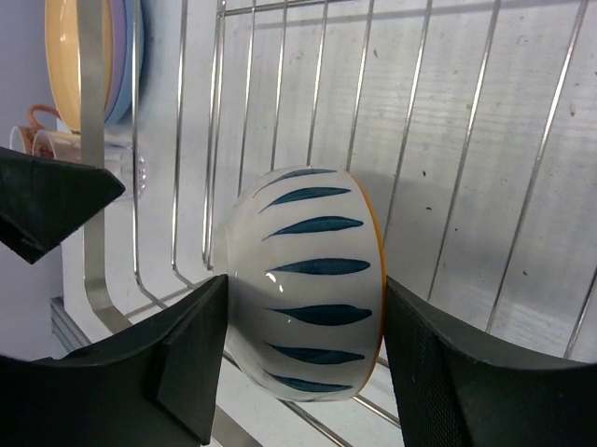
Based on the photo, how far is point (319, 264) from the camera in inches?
5.02

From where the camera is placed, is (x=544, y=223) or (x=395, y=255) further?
(x=395, y=255)

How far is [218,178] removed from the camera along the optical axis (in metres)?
0.325

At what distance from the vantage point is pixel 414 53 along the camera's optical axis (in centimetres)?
19.9

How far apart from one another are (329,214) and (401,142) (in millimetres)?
99

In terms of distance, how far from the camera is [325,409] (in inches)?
10.87

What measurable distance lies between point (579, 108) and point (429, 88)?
70 millimetres

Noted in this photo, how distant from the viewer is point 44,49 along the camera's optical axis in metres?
0.576

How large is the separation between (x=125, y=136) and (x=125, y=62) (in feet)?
0.338

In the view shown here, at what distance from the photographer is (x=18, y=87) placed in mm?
566

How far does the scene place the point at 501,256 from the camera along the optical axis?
183 millimetres

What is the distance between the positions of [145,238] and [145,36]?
0.220m

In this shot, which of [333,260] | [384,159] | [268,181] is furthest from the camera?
[384,159]

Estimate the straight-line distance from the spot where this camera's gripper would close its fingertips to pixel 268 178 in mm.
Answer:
43

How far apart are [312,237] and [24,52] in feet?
2.205

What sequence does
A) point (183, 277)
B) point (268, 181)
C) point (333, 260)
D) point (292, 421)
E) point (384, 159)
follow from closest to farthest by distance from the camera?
point (333, 260) → point (268, 181) → point (384, 159) → point (292, 421) → point (183, 277)

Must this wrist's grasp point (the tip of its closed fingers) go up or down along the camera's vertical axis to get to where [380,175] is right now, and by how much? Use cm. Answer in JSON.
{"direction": "up", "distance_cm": 5.0}

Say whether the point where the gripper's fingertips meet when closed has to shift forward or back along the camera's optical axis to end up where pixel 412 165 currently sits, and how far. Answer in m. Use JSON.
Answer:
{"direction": "forward", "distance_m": 0.059}

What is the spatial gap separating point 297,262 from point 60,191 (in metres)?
0.114

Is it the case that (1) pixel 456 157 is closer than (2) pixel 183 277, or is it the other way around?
(1) pixel 456 157

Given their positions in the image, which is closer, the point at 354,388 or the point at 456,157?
the point at 354,388

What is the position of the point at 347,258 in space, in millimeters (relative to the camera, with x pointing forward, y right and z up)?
(129, 15, -10)

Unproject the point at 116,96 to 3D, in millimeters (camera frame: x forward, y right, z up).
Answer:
(368, -192, 135)

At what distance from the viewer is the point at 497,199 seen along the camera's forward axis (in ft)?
0.595

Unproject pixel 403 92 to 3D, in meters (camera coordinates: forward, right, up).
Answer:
(0.206, 0.055, 0.077)

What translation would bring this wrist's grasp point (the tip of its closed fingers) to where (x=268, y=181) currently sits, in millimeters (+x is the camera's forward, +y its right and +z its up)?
(5, -14, 38)

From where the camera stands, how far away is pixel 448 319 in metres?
0.095
